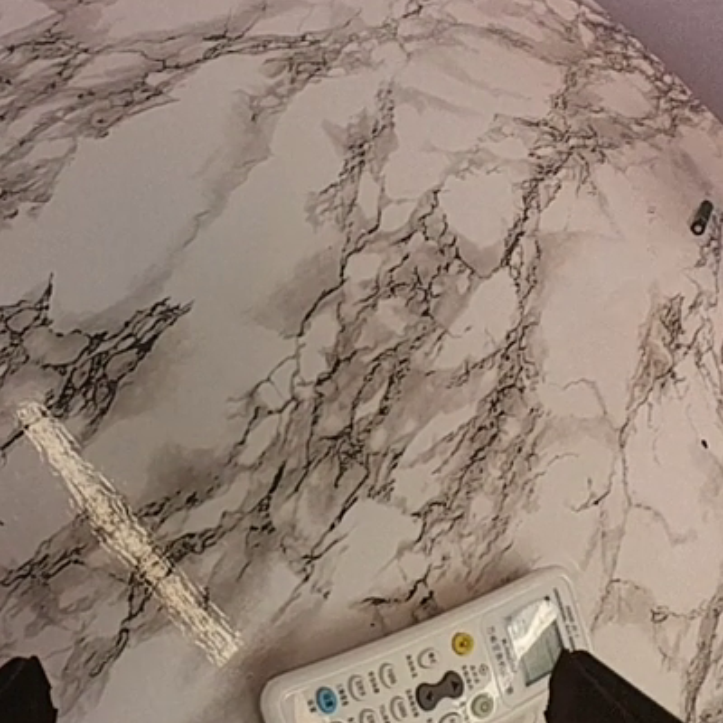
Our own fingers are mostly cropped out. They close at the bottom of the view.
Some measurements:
**Question:** Are the gripper fingertips closer than 7 centimetres to the remote seen at (356, 720)?
**Answer:** nope

